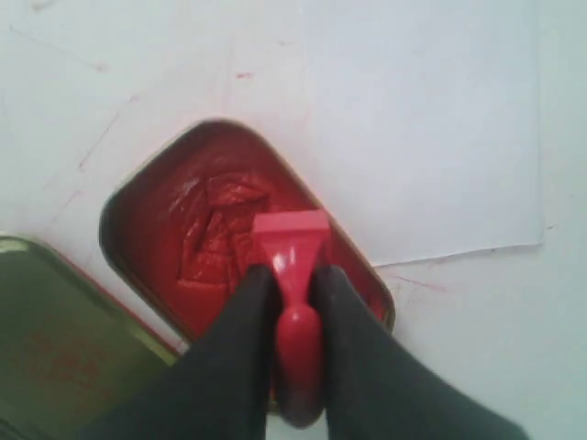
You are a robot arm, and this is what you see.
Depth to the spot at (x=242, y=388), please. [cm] 7.1 cm
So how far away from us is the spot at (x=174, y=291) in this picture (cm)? 20.9 cm
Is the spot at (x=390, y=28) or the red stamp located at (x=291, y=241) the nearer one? the red stamp located at (x=291, y=241)
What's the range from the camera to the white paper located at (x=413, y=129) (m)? 0.221 m
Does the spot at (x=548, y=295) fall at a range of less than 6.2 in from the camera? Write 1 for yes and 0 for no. 0
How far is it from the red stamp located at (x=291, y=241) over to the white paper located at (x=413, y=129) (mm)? 130 mm
